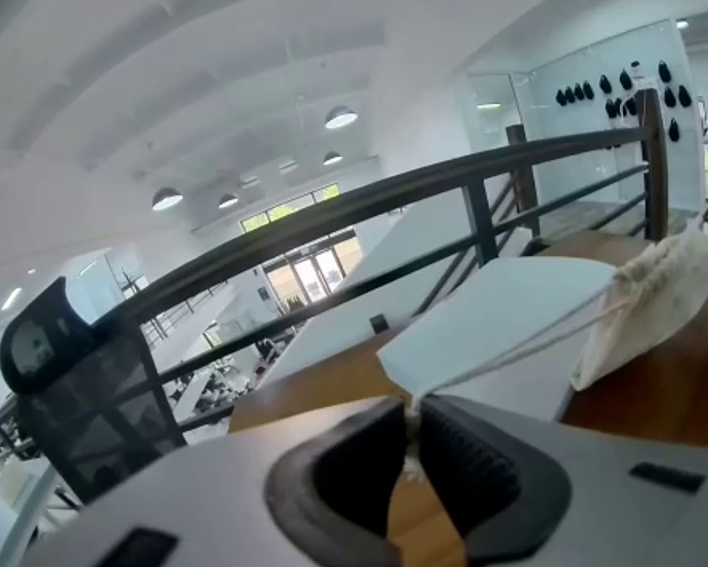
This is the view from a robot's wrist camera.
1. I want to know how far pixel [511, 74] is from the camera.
Around 258.8 centimetres.
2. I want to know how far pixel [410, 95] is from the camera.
Around 340.8 centimetres.
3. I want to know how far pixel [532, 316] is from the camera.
Around 24.8 centimetres.
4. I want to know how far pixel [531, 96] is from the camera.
Around 269.6 centimetres.
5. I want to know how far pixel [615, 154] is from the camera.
Around 187.5 centimetres.
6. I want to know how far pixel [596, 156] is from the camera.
Around 217.3 centimetres.
